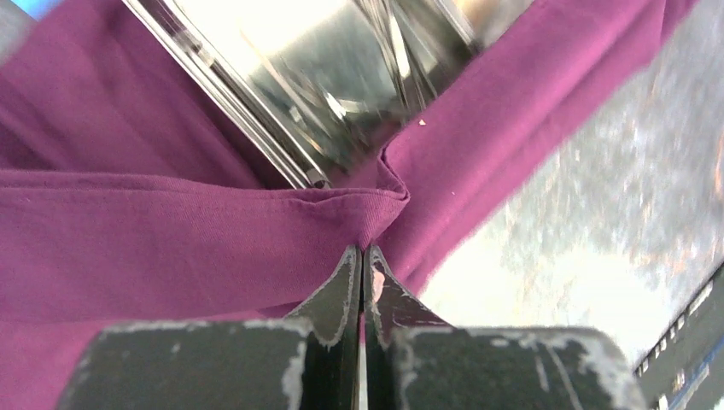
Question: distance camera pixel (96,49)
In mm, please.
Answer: about 241 millimetres

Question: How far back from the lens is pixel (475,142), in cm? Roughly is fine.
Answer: about 25 centimetres

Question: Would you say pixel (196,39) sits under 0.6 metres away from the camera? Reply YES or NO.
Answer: YES

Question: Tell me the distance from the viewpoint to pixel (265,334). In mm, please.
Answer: about 34 millimetres

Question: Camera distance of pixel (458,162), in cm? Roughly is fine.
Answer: about 24 centimetres

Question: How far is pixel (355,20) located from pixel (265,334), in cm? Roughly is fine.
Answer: about 30 centimetres

